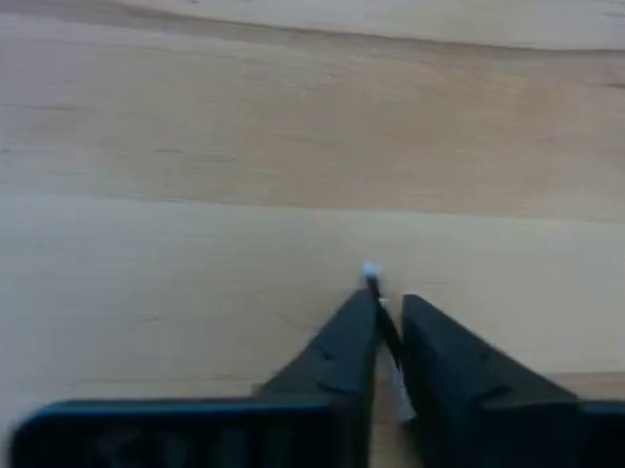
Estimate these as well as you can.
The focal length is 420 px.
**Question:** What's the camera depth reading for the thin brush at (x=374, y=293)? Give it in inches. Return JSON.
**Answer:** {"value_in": 4.0}

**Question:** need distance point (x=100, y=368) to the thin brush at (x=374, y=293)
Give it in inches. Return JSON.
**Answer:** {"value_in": 2.6}

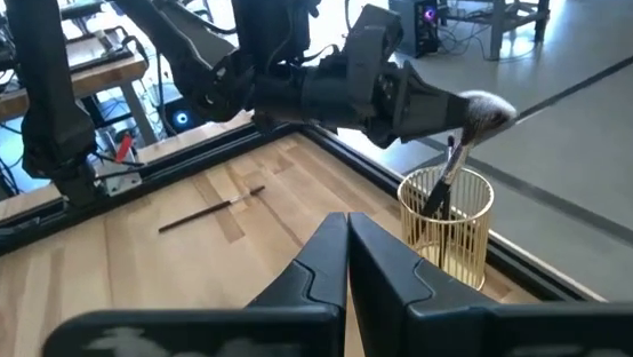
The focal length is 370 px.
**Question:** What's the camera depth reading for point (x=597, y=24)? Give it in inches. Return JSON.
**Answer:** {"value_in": 129.7}

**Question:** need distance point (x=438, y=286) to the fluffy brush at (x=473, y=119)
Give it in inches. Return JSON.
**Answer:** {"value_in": 10.6}

